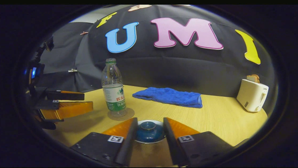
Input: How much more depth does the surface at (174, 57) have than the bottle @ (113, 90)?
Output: approximately 8.0 inches
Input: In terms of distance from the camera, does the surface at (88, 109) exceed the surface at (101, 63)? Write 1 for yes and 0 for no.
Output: 0
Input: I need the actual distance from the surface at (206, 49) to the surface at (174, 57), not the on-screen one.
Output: approximately 7.9 inches
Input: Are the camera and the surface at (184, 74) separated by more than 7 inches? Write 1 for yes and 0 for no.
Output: 1
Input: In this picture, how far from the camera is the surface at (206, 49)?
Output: approximately 11.8 inches
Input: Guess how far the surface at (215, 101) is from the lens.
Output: approximately 11.8 inches
